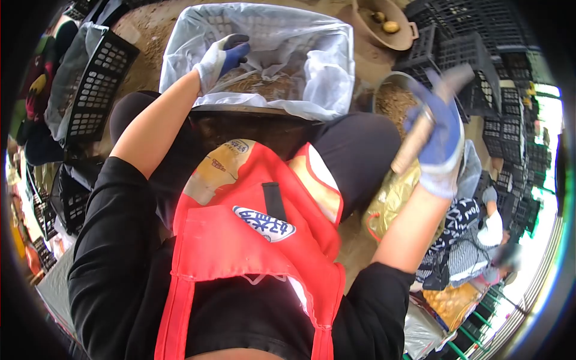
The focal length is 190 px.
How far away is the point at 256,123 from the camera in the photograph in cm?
68.9

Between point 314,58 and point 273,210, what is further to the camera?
point 314,58

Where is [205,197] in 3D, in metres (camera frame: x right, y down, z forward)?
(-0.168, 0.045, 0.349)

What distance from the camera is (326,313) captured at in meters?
0.160

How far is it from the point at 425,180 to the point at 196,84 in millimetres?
399

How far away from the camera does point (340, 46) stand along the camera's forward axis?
418mm

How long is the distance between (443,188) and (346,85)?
0.353 meters

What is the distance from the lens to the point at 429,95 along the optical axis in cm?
17.6

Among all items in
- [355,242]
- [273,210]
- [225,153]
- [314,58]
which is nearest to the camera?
[273,210]

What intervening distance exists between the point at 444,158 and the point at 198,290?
1.073ft

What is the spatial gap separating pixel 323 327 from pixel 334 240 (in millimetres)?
250

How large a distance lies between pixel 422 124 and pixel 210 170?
39.3cm

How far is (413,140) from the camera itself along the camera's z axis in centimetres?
21.3

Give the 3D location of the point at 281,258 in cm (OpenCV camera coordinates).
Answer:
(-0.6, 8.5, 17.5)

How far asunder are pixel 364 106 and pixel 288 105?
0.480 meters

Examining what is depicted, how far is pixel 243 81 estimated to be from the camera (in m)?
0.634

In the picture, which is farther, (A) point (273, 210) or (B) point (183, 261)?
(A) point (273, 210)

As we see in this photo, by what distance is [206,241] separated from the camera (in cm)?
20.2

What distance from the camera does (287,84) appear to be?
667 mm

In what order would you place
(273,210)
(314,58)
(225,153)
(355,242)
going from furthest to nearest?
(355,242) > (314,58) > (225,153) > (273,210)

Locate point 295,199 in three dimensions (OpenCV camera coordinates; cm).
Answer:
(1.5, 5.2, 39.1)

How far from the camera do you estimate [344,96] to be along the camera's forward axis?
0.436 m
